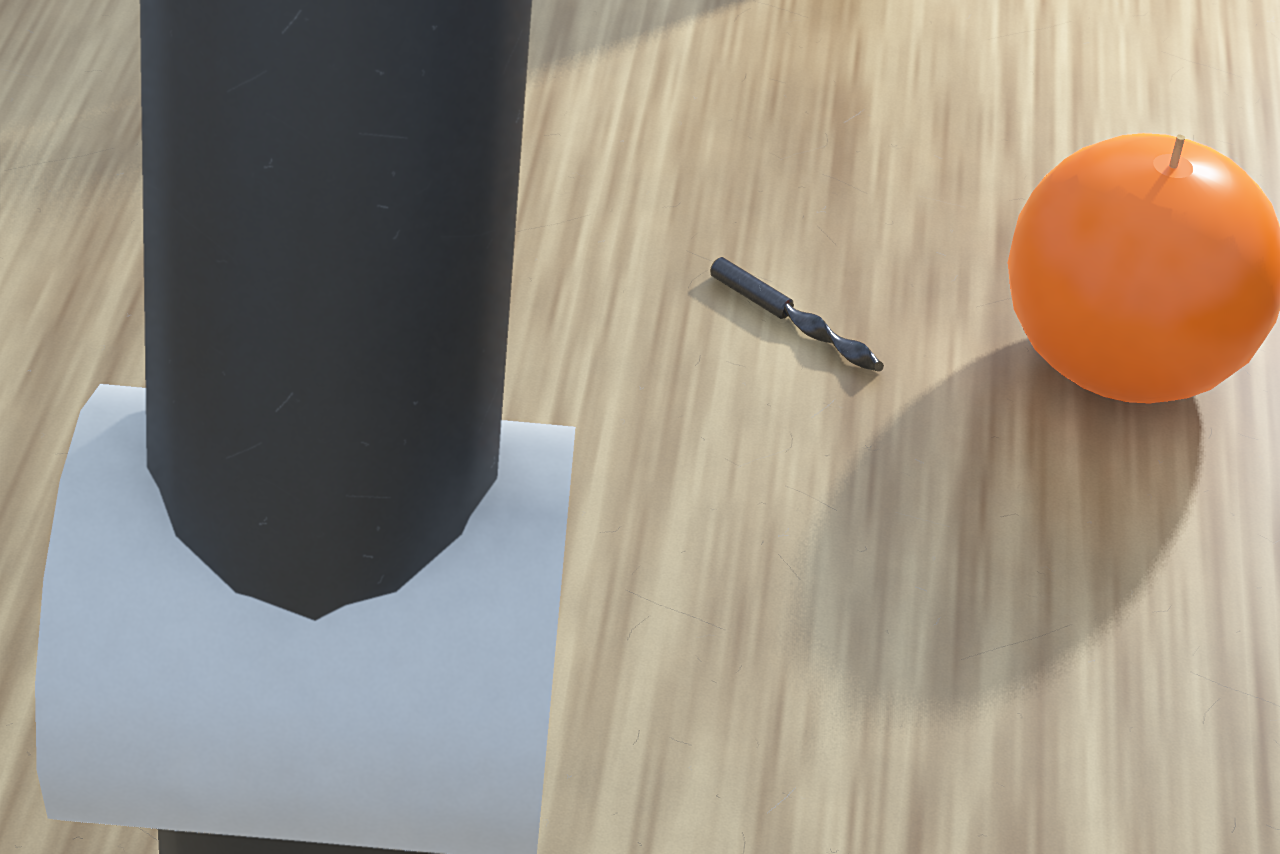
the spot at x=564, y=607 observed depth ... 0.74 meters
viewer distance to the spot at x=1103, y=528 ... 0.78 meters
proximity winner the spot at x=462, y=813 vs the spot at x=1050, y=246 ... the spot at x=462, y=813
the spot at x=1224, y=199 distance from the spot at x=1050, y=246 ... 0.05 meters
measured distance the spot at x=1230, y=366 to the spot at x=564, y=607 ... 0.21 meters
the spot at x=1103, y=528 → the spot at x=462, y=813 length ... 0.36 meters
